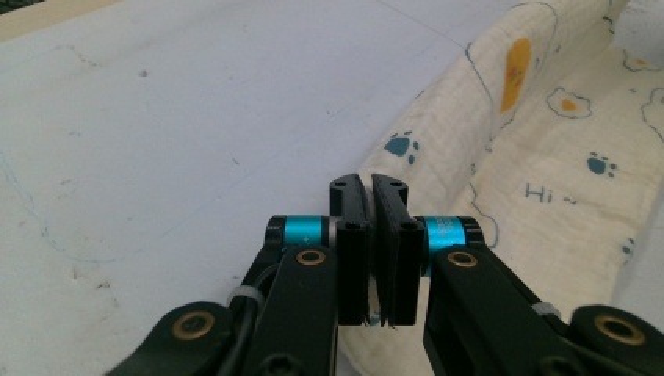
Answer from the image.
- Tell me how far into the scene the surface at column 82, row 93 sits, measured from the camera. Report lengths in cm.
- 21 cm.
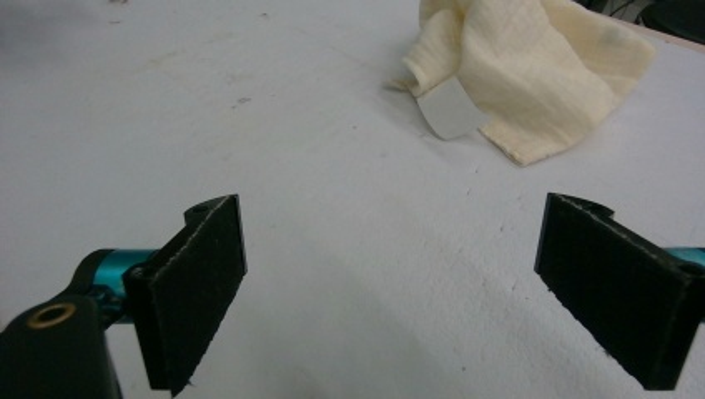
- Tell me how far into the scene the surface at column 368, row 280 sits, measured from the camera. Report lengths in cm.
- 16 cm.
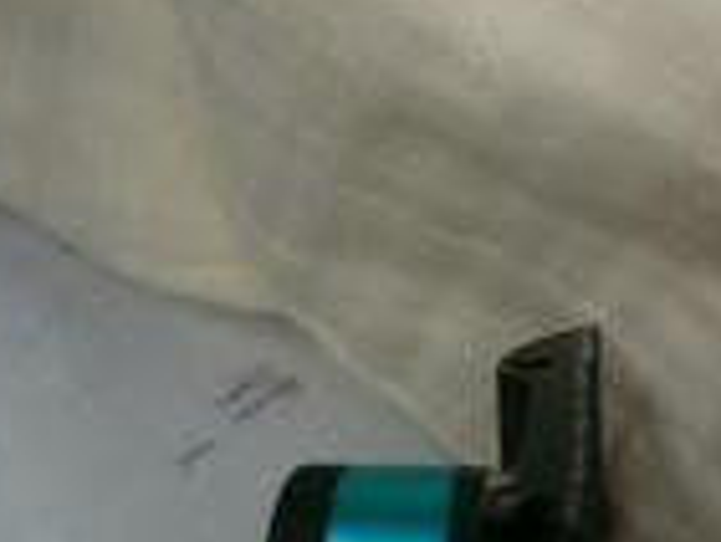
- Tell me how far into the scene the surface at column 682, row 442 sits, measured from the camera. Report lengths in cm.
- 9 cm.
